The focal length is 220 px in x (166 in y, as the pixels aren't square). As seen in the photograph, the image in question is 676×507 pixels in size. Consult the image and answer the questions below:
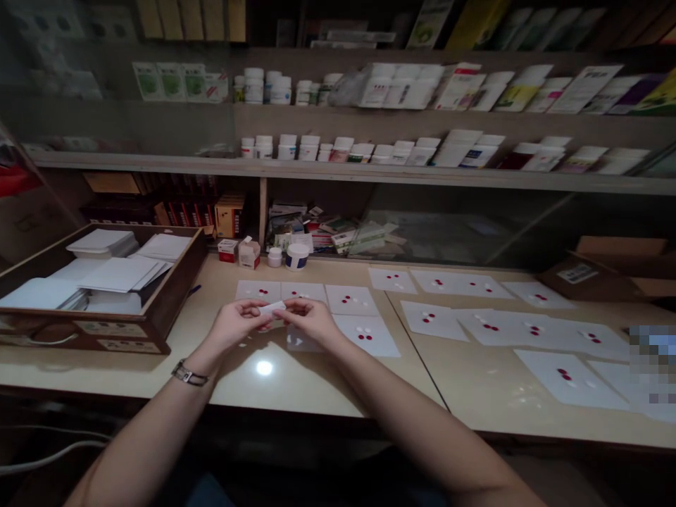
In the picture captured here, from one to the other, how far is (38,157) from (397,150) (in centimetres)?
71.8

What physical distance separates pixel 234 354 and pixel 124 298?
0.238 meters

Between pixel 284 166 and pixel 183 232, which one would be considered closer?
pixel 284 166

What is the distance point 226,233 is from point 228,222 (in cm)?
5.4

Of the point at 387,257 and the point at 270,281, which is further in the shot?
the point at 387,257

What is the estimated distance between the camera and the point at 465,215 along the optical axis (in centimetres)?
115.7

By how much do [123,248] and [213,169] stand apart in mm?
339

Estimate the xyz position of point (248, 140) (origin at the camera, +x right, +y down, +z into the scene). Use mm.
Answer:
(-171, -298, 408)

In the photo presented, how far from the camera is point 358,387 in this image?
0.330 meters

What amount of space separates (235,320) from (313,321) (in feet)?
0.384

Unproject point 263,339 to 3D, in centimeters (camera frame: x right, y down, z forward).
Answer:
(-13.1, 20.8, 38.6)

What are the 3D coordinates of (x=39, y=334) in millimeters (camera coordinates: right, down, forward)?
(-421, 161, 206)

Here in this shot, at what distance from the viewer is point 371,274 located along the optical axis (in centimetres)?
64.5

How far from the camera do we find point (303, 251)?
1.747ft

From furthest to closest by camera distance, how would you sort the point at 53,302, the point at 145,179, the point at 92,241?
the point at 145,179 > the point at 92,241 > the point at 53,302

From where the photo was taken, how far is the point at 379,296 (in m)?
0.570

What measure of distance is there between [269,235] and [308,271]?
0.622 ft

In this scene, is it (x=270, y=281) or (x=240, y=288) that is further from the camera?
(x=270, y=281)

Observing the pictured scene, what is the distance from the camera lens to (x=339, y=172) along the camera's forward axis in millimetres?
458

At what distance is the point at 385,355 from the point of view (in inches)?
17.55

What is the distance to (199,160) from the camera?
1.209 feet

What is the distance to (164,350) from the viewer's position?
0.301 metres

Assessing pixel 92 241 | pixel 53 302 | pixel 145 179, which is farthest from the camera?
pixel 145 179
